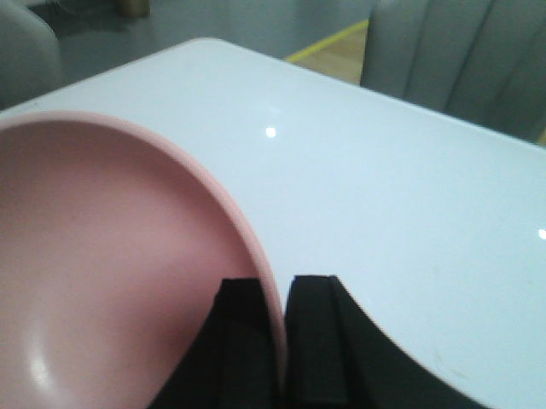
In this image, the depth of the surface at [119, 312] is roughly 6.1 in.
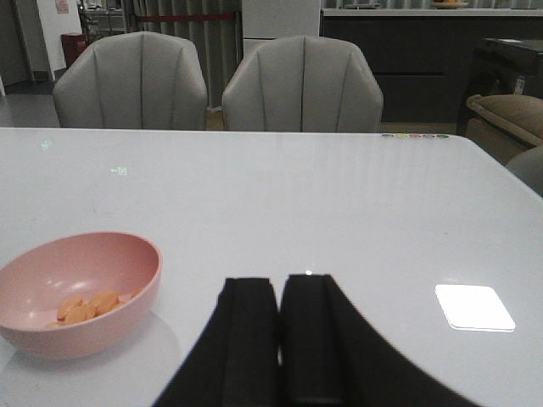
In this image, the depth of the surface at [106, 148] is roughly 32.2 in.
